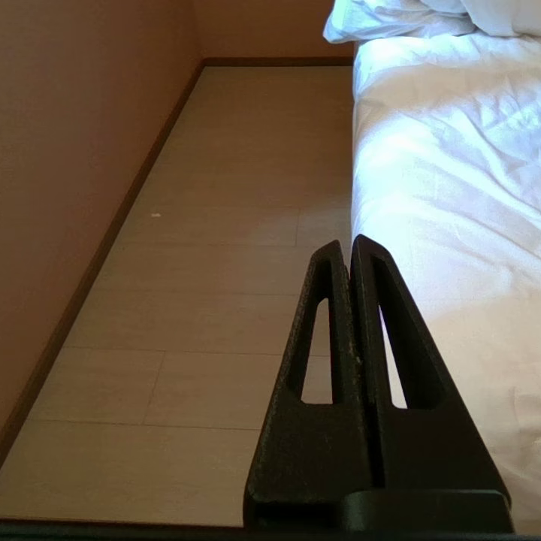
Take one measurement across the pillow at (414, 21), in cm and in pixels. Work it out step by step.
Real size ≈ 34.4 cm
Edges: (327, 21), (470, 21)
Apparent size = 470 - 327 = 143 px
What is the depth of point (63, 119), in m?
1.223
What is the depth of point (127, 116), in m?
1.604
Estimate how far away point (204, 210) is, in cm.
164.4
